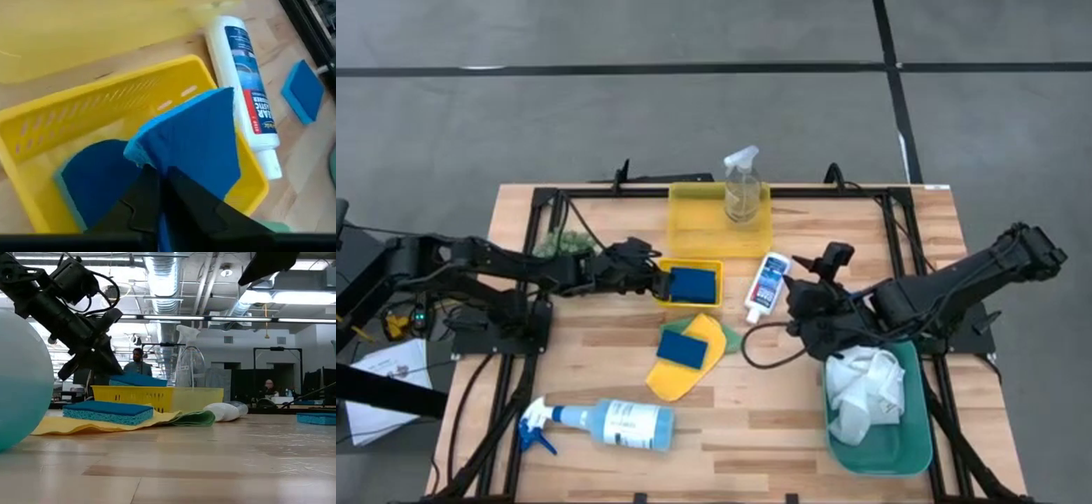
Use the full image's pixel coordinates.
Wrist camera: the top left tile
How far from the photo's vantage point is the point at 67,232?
15.4cm

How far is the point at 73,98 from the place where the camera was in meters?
0.130

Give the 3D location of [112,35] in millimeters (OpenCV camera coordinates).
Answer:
(-37, -60, 177)

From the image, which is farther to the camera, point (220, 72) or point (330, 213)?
point (330, 213)

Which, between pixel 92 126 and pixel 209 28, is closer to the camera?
pixel 92 126

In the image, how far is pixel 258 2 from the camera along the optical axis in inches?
18.82

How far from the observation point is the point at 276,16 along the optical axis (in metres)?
0.507

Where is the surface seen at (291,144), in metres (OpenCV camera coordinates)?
(0.160, 0.024, 0.374)

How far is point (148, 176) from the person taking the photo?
9.4cm

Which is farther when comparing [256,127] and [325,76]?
[325,76]

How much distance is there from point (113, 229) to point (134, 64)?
0.663ft

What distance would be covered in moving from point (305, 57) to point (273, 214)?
1.131 ft

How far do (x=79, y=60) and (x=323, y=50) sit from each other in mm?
504

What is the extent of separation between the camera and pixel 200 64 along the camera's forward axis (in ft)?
0.668

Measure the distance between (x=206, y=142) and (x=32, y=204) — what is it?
0.088m

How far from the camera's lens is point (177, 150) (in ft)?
0.394

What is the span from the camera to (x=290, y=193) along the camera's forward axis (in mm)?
332
